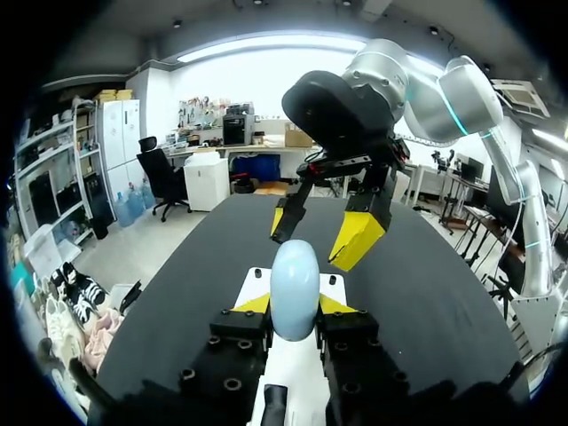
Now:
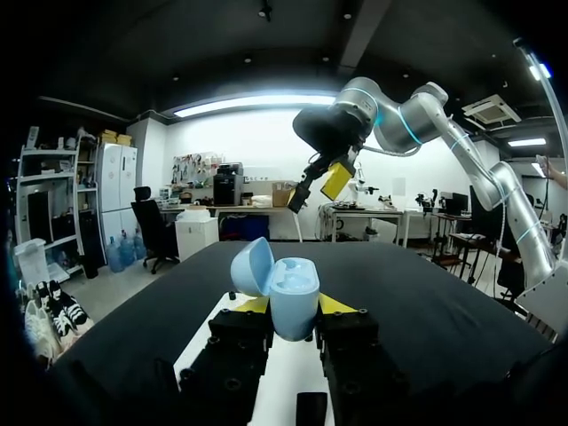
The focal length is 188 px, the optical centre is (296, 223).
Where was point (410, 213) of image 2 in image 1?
[424, 168]
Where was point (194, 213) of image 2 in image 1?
[203, 156]
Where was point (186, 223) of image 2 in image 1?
[195, 167]
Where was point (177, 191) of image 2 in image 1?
[184, 134]
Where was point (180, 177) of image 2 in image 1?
[187, 120]
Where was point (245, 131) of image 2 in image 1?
[255, 71]
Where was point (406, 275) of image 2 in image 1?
[420, 254]
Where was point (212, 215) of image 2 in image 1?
[222, 156]
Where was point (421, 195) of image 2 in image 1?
[437, 152]
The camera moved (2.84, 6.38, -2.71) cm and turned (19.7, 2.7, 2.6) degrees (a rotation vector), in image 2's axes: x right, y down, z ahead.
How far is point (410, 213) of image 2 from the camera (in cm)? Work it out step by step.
Same point in image 1: (424, 168)
Lens distortion: too large to triangulate
Depth by eye ≈ 246.5 cm
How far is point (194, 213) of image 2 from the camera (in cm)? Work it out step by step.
Same point in image 1: (203, 156)
Lens distortion: too large to triangulate
Depth by eye ≈ 198.2 cm
